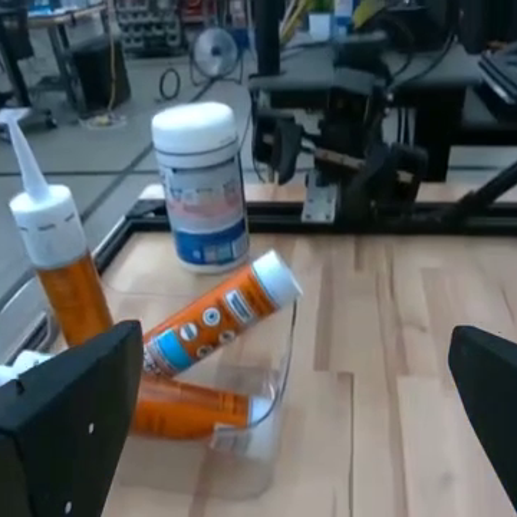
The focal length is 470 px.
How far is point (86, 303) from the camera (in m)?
0.42
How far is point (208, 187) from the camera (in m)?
0.56
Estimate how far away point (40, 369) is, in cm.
7.8
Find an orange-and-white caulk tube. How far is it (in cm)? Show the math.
Position in the image: (259, 289)
Edges: (202, 296), (230, 341)
Apparent size = sqrt((230 - 202)**2 + (341 - 296)**2) = 53 px
Actual size ~ 4.6 cm
Distance from the camera = focal length * actual size / apparent size = 470 * 4.6 / 53 = 40.8 cm
